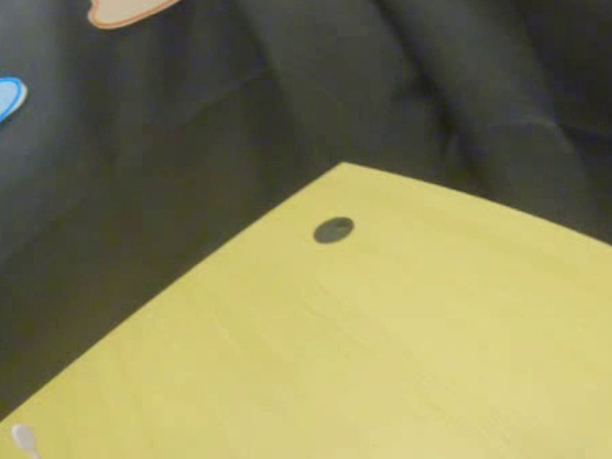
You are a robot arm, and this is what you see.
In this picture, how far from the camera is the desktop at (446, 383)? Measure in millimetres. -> From the viewpoint of this photo, the desktop at (446, 383) is 344 millimetres away.
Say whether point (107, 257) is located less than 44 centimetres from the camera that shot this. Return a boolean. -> false
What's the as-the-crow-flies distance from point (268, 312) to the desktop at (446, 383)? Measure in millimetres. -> The segment joining point (268, 312) and the desktop at (446, 383) has a length of 251 millimetres.
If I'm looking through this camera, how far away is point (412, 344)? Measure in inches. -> Point (412, 344) lies at roughly 15.7 inches from the camera.
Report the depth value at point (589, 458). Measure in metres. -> The estimated depth of point (589, 458) from the camera is 0.231 metres.
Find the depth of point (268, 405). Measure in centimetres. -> The camera sees point (268, 405) at a depth of 39.4 centimetres.
